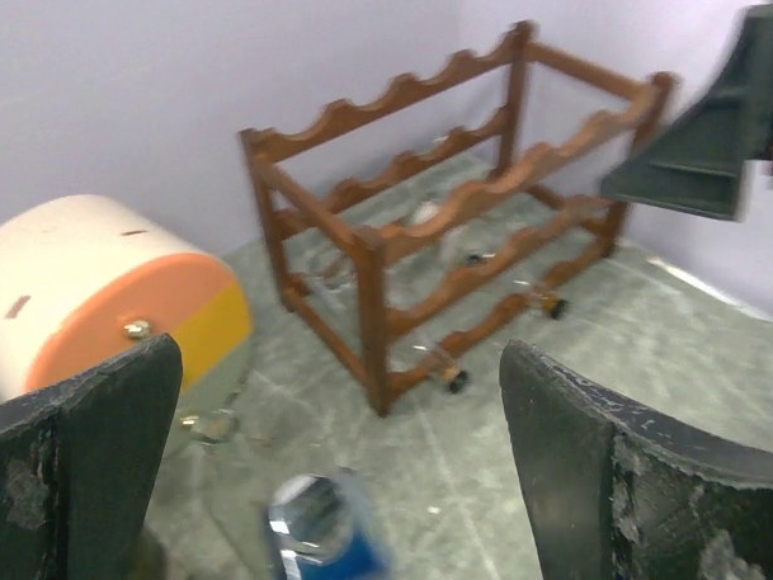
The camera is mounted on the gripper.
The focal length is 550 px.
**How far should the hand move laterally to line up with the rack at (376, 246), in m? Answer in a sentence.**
The left/right displacement of the rack relative to the tool tip is 0.016 m to the right.

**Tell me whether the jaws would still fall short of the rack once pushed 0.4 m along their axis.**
No.

